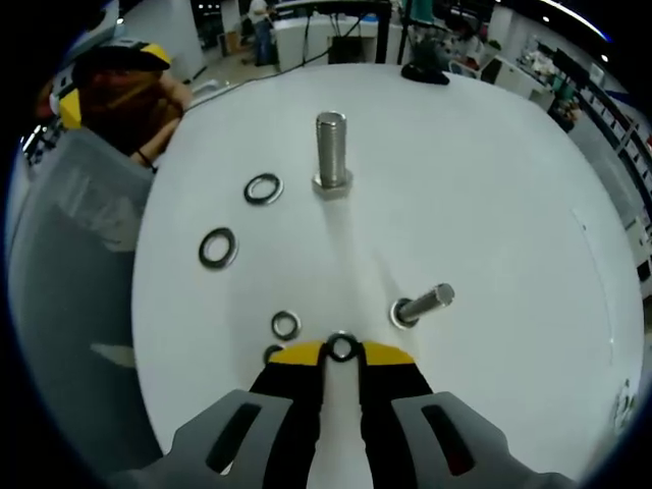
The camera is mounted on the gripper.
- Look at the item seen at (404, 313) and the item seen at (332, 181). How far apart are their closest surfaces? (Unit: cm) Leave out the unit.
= 8.9
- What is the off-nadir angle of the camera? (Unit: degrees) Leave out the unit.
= 27
